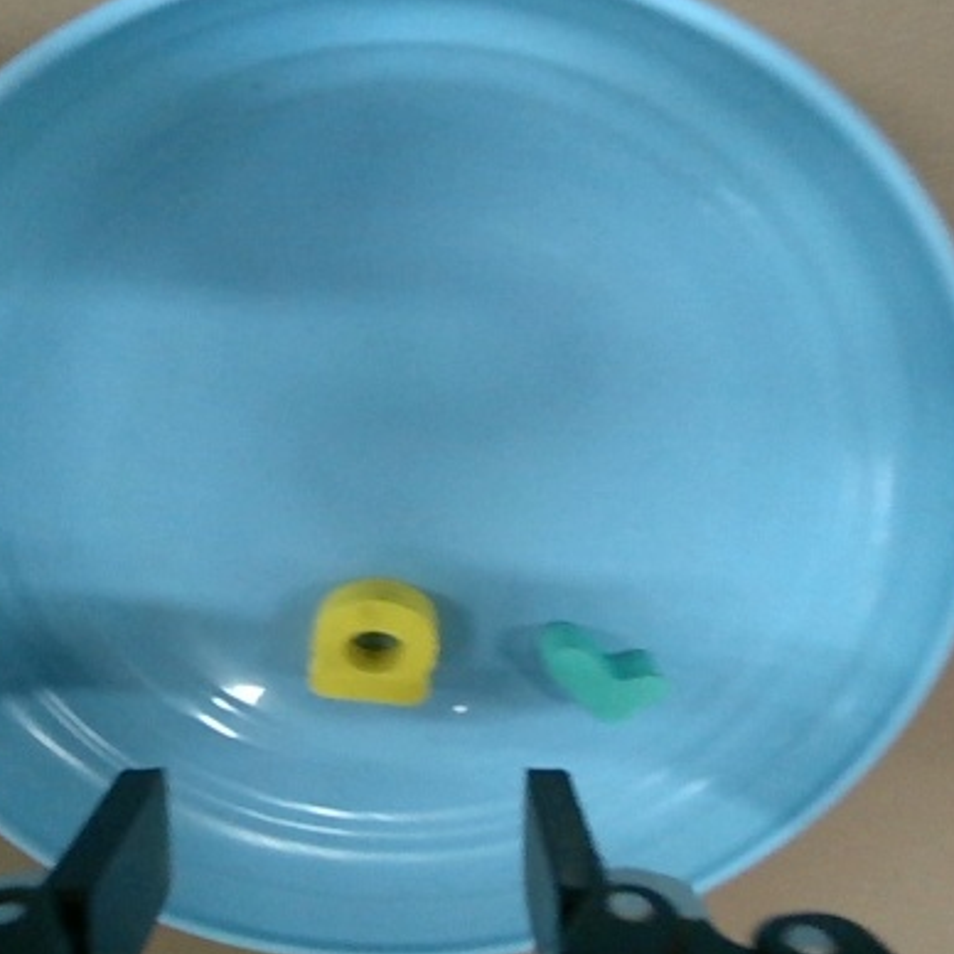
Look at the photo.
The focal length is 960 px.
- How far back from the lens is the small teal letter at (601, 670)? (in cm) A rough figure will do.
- The depth is 19 cm.
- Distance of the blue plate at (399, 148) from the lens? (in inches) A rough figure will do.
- Its depth is about 6 in.
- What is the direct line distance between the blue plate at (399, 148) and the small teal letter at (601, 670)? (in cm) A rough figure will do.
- That's roughly 11 cm.
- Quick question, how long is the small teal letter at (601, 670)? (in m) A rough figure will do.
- Estimated 0.03 m.
